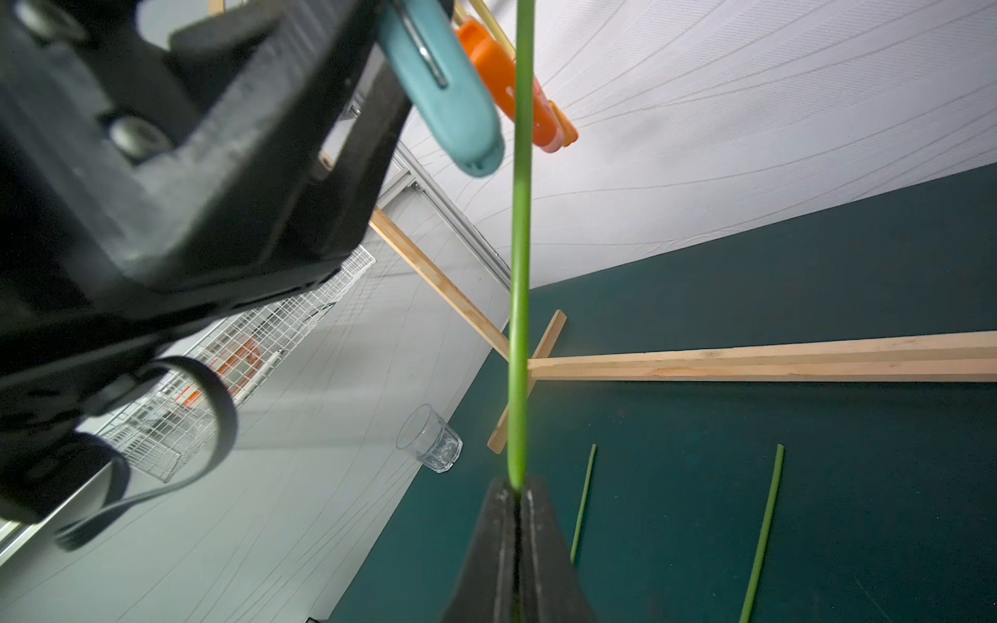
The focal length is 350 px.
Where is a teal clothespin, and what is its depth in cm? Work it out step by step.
Pixel: (434, 70)
Endpoints: (412, 101), (473, 67)
Size in the image = √((473 - 412)² + (101 - 67)²) = 70 px
Actual size ≈ 1.4 cm
Distance from the camera = focal length · actual size / size in the image = 350 · 1.4 / 70 = 7.0 cm
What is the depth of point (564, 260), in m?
0.79
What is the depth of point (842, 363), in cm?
29.7
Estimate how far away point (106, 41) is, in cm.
6.4
